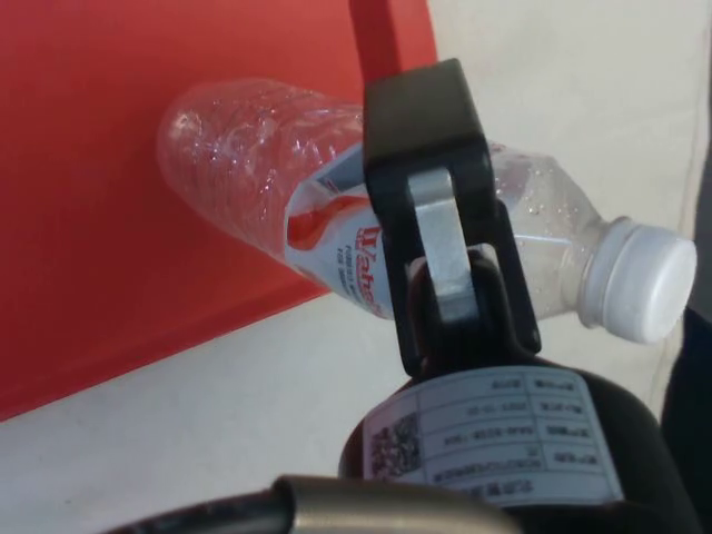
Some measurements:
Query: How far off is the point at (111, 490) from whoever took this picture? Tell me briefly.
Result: It's about 48.8 cm away.
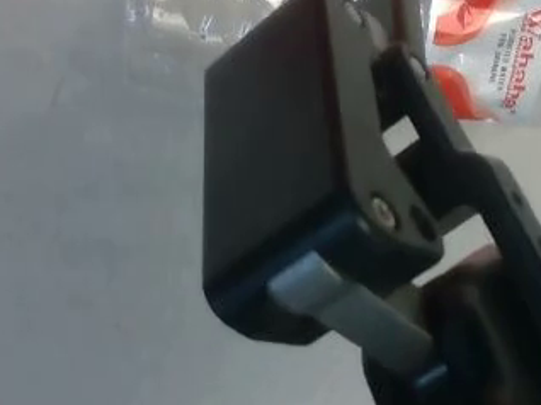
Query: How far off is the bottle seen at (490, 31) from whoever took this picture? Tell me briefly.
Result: It's about 37.5 cm away.
